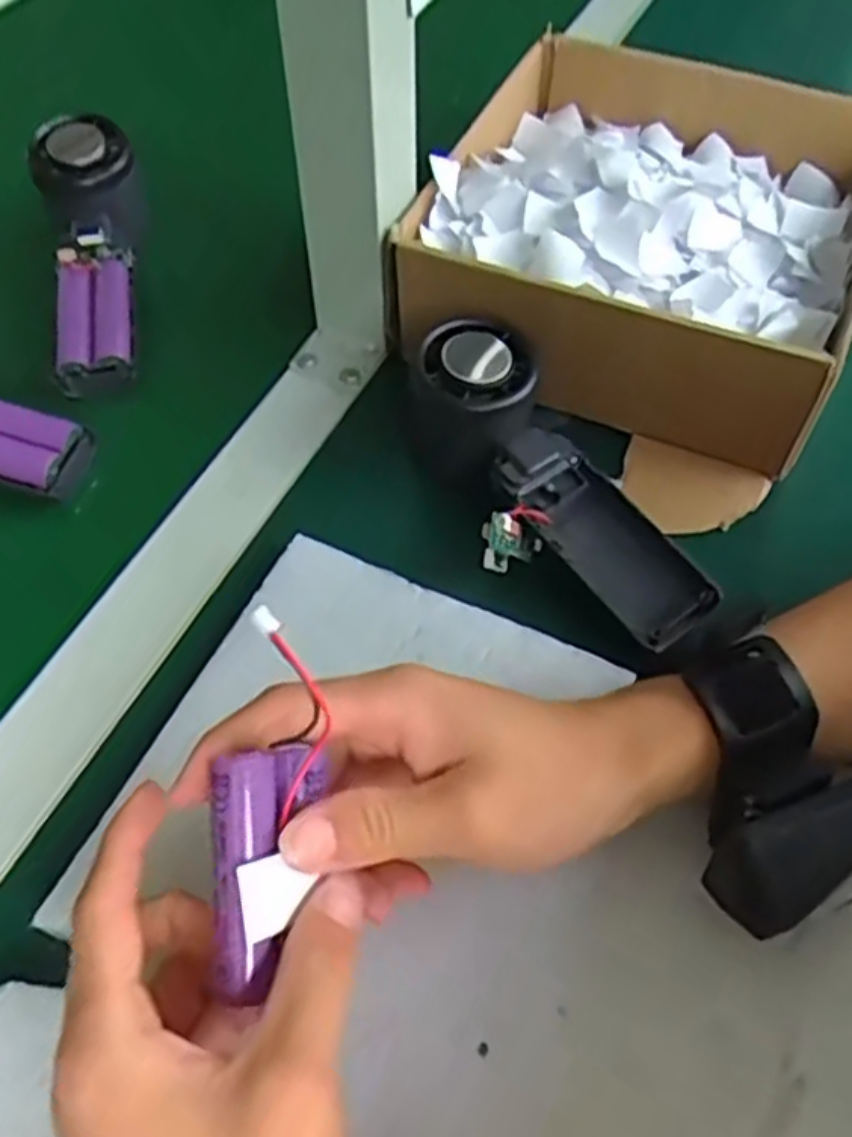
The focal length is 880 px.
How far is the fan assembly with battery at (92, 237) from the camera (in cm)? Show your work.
Endpoints: (77, 114), (112, 387)
Actual size: about 14.5 cm
Size in pixels = sqrt((112 - 77)^2 + (387 - 114)^2) = 275 px
Distance from the camera = focal length * actual size / size in pixels = 880 * 14.5 / 275 = 46.4 cm
